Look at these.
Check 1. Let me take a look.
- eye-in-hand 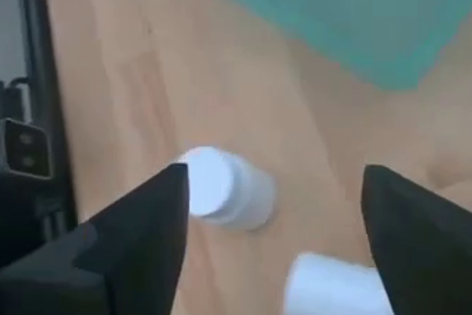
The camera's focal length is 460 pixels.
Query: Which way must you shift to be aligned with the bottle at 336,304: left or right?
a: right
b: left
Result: a
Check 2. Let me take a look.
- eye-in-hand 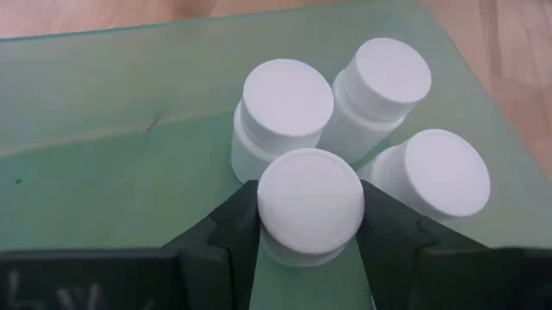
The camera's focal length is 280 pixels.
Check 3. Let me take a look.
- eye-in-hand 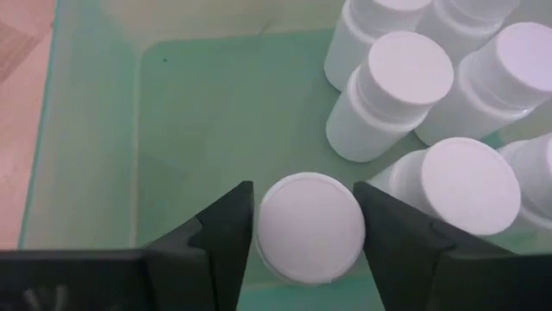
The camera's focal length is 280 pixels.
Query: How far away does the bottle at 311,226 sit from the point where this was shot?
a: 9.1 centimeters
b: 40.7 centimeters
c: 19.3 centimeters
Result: a
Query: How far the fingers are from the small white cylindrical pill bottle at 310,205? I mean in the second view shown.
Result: 1.7 centimeters
